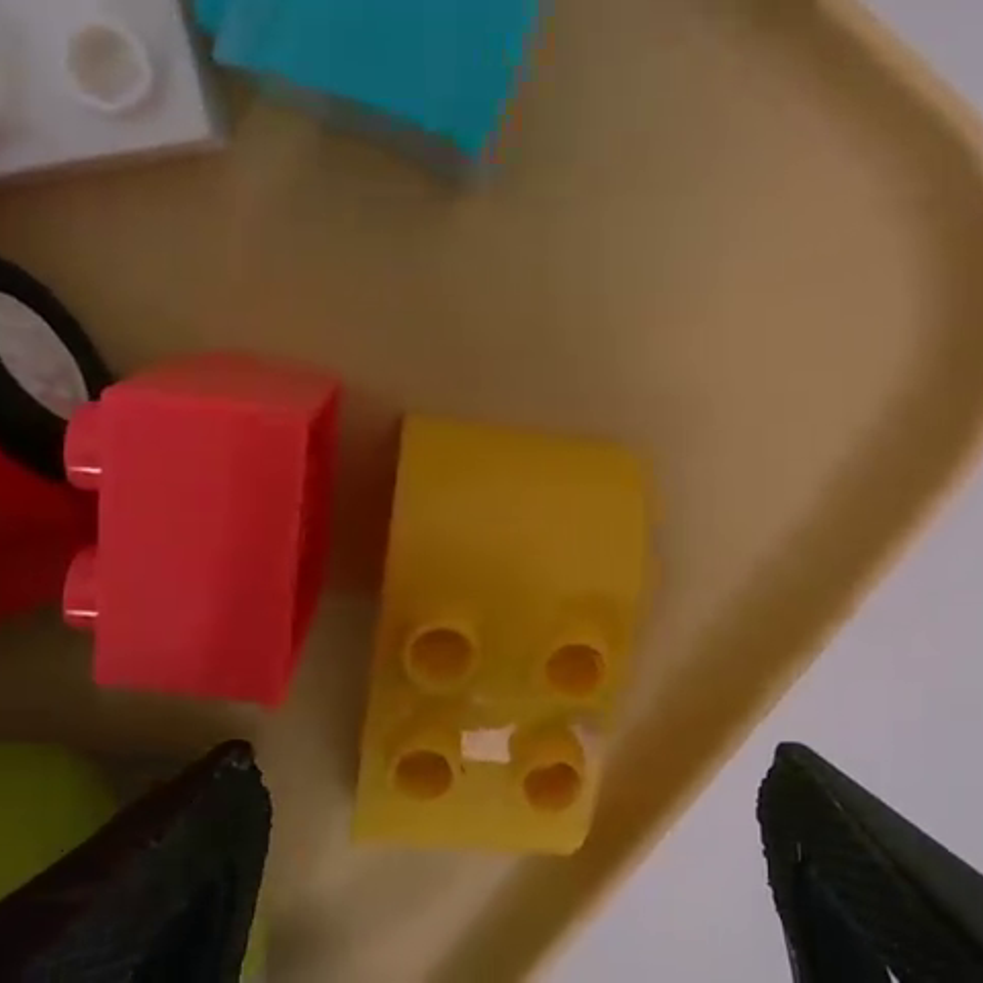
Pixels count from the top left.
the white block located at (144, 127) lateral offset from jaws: Left 4.1cm
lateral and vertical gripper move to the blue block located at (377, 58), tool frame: Left 1.3cm; up 7.7cm
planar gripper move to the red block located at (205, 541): Left 3.1cm; up 3.4cm
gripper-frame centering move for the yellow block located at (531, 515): Right 0.2cm; up 2.9cm
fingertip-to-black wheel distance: 7.3cm
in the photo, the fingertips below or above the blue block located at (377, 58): Below
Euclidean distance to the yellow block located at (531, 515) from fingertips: 3.3cm
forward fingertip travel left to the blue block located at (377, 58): 1.5cm
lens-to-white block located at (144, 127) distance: 8.9cm
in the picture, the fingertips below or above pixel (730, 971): Above
